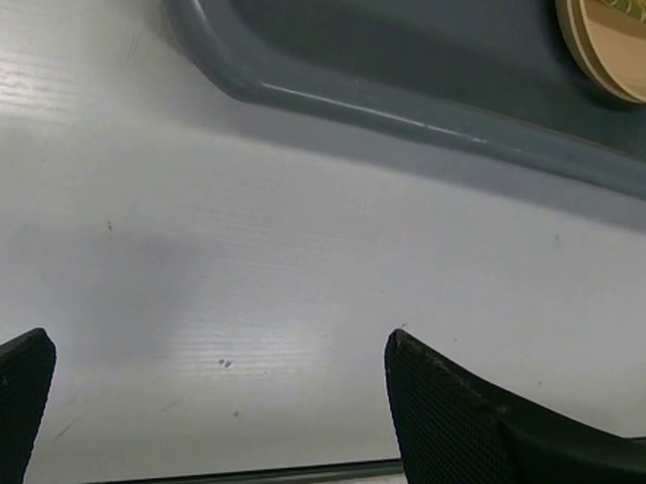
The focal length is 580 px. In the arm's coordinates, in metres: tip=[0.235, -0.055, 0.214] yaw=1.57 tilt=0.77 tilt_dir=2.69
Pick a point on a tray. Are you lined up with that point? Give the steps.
Tray: at (395, 25)
Going straight down, the gripper lands at: (92, 232)
Error right in the image: about 0.200 m
Error up in the image: about 0.130 m
Image right, in the arm's axes = (cos(yaw), sin(yaw)) = (cos(1.57), sin(1.57)) = (0.001, 1.000)
Image up, in the arm's axes = (-sin(yaw), cos(yaw)) = (-1.000, 0.001)
Move = error right * image right + error up * image up = 0.200 * (0.001, 1.000) + 0.130 * (-1.000, 0.001) = (-0.130, 0.200) m
New position = tip + move = (0.235, -0.055) + (-0.130, 0.200) = (0.105, 0.145) m
Length of the move = sqrt((-0.130)^2 + 0.200^2) = 0.239 m
Lined up (within 0.02 m)? 0.239 >= 0.02, so no
